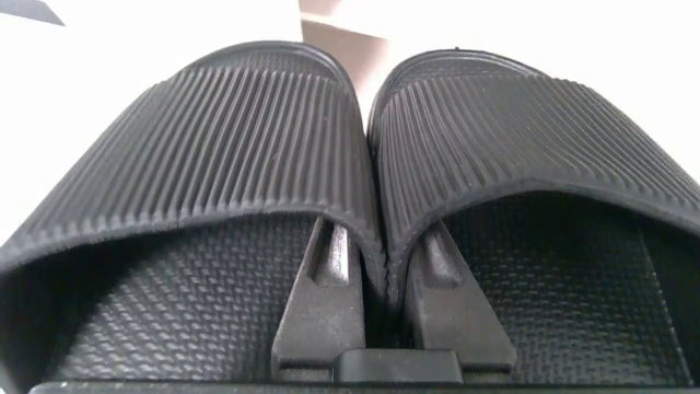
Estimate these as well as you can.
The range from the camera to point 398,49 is 41 centimetres.
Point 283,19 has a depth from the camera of 33 centimetres.
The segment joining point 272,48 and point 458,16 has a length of 34 centimetres.
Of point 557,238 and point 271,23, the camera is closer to point 557,238.
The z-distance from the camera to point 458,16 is 41 centimetres.
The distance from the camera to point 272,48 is 14 centimetres.
